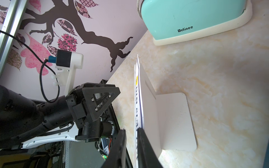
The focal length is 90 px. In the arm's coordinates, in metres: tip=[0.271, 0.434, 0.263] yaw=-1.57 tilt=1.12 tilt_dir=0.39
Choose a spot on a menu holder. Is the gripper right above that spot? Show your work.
Menu holder: pixel (174, 120)
Where the gripper would land: (186, 138)
Gap right in the image ≈ -0.021 m
Gap up in the image ≈ 0.045 m
Image right, in the arm's axes = (cos(yaw), sin(yaw)) = (cos(-1.57), sin(-1.57)) = (0.001, -1.000)
Image up, in the arm's axes = (-sin(yaw), cos(yaw)) = (1.000, 0.001)
Move = gap right * image right + gap up * image up = -0.021 * (0.001, -1.000) + 0.045 * (1.000, 0.001) = (0.045, 0.021) m
Goal = tip + move = (0.271, 0.434) + (0.045, 0.021) = (0.316, 0.455) m
Length of the move = sqrt(0.045^2 + 0.021^2) = 0.050 m
Lined up (within 0.02 m)? 0.050 >= 0.02, so no
